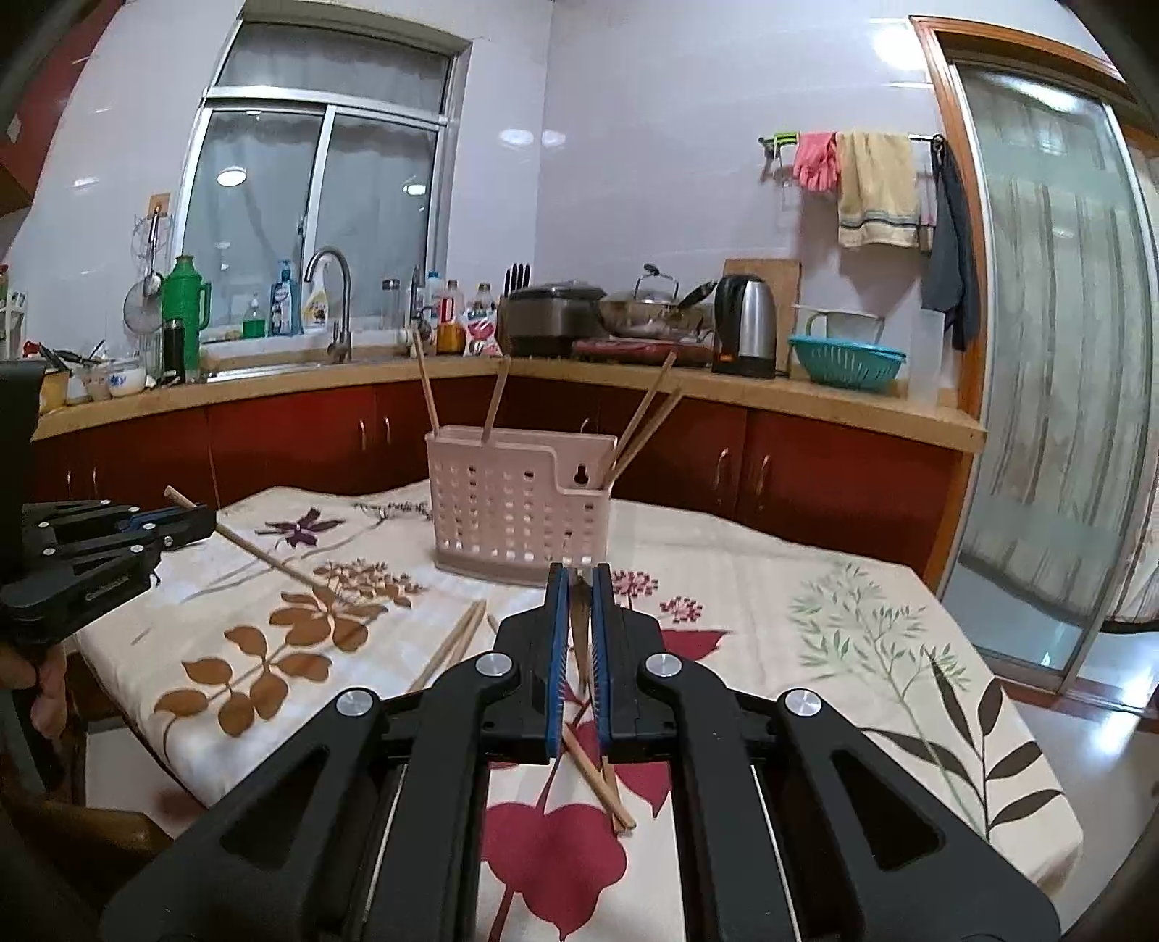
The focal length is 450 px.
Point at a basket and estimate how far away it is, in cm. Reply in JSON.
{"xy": [513, 508], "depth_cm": 42.1}
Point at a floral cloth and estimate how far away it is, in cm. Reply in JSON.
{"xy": [223, 659], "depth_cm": 26.1}
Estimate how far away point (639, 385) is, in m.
0.884
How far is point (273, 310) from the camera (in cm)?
114.9
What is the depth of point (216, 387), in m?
0.666
